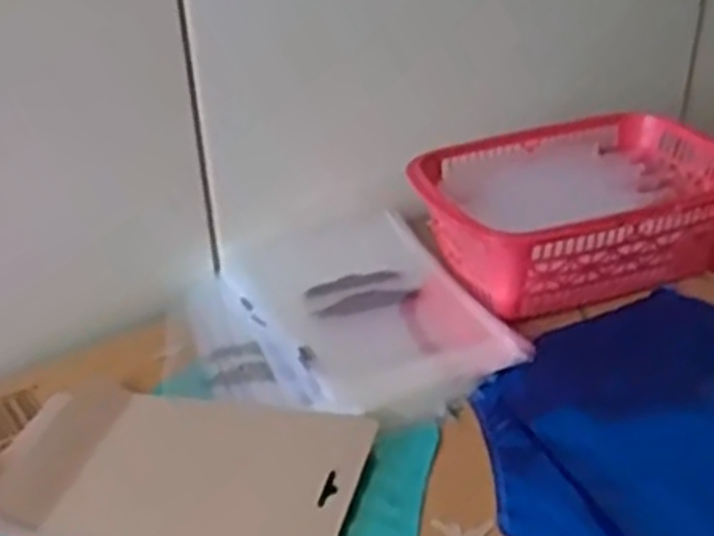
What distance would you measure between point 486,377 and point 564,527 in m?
0.125

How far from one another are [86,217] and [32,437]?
0.636ft

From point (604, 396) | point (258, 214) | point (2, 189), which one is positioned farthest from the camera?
point (258, 214)

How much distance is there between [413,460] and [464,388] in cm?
7.0

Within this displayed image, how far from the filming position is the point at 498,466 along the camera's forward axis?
1.840 ft

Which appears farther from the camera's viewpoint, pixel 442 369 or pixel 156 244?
pixel 156 244

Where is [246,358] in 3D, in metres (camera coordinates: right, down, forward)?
(-0.070, 0.057, 0.643)

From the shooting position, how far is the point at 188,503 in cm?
53.7

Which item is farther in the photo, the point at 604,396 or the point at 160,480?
the point at 604,396

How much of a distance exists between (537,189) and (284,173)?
0.768 ft

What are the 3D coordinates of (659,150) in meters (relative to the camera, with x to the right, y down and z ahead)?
(0.227, -0.088, 0.767)

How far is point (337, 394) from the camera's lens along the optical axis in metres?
0.596

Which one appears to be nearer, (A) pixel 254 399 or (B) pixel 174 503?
(B) pixel 174 503

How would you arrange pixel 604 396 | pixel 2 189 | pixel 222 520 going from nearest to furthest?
pixel 222 520, pixel 604 396, pixel 2 189

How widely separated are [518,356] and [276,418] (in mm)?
158

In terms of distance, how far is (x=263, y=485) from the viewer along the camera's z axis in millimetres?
538

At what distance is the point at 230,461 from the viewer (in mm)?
557

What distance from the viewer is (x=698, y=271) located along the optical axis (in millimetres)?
726

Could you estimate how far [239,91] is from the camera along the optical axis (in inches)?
33.00

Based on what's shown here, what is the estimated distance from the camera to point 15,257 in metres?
0.729

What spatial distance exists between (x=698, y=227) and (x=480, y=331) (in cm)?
16.6

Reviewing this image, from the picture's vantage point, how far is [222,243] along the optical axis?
72.8cm

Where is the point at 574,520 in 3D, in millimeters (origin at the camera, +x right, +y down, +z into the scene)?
(112, 130, 521)
